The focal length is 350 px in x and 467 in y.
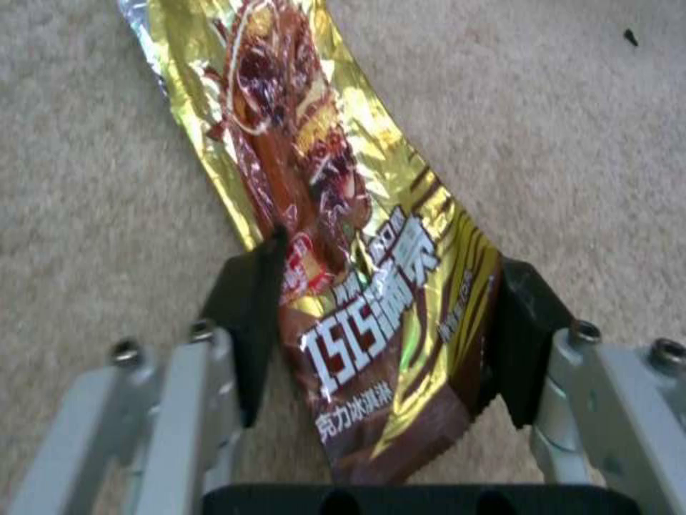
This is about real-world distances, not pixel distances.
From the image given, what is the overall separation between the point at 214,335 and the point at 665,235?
229mm

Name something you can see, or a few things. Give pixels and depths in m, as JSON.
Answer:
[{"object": "wrapper", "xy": [336, 215], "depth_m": 0.130}]

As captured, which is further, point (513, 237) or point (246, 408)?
point (513, 237)

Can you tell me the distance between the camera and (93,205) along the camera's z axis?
117mm

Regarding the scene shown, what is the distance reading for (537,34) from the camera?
0.209m

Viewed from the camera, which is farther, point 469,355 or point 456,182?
point 456,182

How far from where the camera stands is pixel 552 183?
0.570 ft

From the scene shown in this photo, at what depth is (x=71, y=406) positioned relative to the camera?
64 mm

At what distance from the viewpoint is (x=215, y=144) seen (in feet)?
0.410

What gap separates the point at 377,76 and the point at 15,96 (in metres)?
0.141

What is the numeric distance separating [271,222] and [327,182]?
24mm

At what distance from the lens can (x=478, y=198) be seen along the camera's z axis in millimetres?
162

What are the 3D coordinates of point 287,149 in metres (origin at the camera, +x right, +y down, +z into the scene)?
(-0.021, -0.032, 0.133)

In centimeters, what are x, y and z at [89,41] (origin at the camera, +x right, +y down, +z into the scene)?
(-9.5, -6.2, 13.0)

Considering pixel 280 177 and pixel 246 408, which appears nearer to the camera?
pixel 246 408

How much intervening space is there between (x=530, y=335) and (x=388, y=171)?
68mm

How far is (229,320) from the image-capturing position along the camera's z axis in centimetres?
8.2

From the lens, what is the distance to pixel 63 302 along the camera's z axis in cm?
10.7
